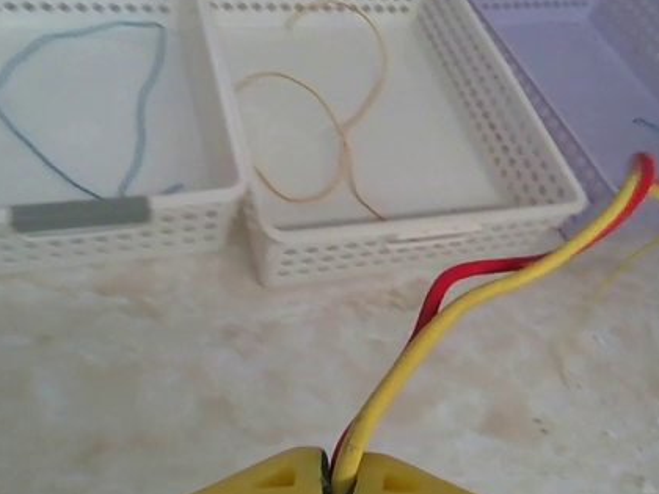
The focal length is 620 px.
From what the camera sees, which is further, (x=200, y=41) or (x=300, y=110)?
(x=300, y=110)

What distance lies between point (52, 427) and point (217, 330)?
0.121m

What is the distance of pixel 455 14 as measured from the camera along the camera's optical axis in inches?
24.19

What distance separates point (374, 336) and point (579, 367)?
0.547 feet

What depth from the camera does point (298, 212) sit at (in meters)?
0.508

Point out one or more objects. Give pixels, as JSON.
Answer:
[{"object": "blue wire", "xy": [141, 113]}, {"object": "red cable", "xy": [482, 267]}, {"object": "orange wire", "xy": [347, 156]}, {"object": "yellow cable", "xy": [433, 331]}]

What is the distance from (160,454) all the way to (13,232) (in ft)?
0.531

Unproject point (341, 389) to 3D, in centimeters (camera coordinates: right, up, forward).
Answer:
(0.8, -9.9, 42.8)

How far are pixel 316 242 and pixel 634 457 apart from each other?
0.284 metres

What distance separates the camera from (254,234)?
0.442 metres

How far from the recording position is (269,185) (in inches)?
20.31

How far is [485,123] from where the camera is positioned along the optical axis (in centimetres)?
57.9

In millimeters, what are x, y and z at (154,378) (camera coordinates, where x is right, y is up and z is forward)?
(-116, -87, 407)

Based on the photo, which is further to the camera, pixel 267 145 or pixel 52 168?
pixel 267 145

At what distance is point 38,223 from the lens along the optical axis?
14.38 inches

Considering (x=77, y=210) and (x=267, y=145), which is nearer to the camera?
(x=77, y=210)

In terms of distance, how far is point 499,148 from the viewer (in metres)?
0.558

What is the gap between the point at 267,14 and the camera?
24.75 inches
